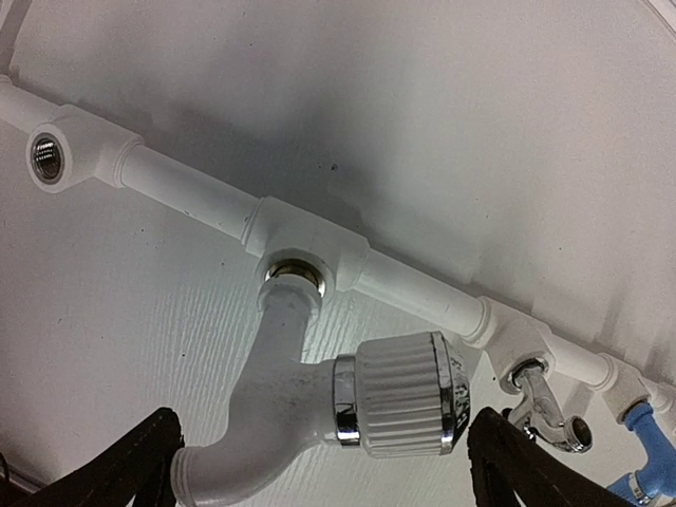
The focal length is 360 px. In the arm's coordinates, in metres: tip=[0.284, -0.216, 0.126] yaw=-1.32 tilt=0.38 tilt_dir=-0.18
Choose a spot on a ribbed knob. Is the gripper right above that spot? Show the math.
Ribbed knob: at (412, 385)
Spot straight below the gripper: (330, 428)
Error right in the picture ≈ 0.021 m
Error up in the picture ≈ 0.016 m
Picture right, in the arm's axes = (cos(yaw), sin(yaw)) = (cos(-1.32), sin(-1.32)) = (0.248, -0.969)
Picture up, in the arm's axes = (-sin(yaw), cos(yaw)) = (0.969, 0.248)
Move = error right · picture right + error up · picture up = 0.021 · (0.248, -0.969) + 0.016 · (0.969, 0.248) = (0.021, -0.016) m
Target = tip + move = (0.284, -0.216) + (0.021, -0.016) = (0.305, -0.232) m
Distance to move = √(0.021² + (-0.016)²) = 0.026 m
Lined up (within 0.02 m)? 0.026 ≥ 0.02, so no
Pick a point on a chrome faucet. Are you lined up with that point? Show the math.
Chrome faucet: at (536, 416)
Spot straight below the gripper: (330, 428)
Error right in the picture ≈ 0.117 m
Error up in the picture ≈ -0.044 m (as if seen from straight overhead; perspective puts the point's pixel above the landing spot)
Picture right, in the arm's axes = (cos(yaw), sin(yaw)) = (cos(-1.32), sin(-1.32)) = (0.248, -0.969)
Picture up, in the arm's axes = (-sin(yaw), cos(yaw)) = (0.969, 0.248)
Move = error right · picture right + error up · picture up = 0.117 · (0.248, -0.969) + (-0.044) · (0.969, 0.248) = (-0.014, -0.124) m
Target = tip + move = (0.284, -0.216) + (-0.014, -0.124) = (0.270, -0.340) m
Distance to move = √((-0.014)² + (-0.124)²) = 0.125 m
Lined up (within 0.02 m)? 0.125 ≥ 0.02, so no
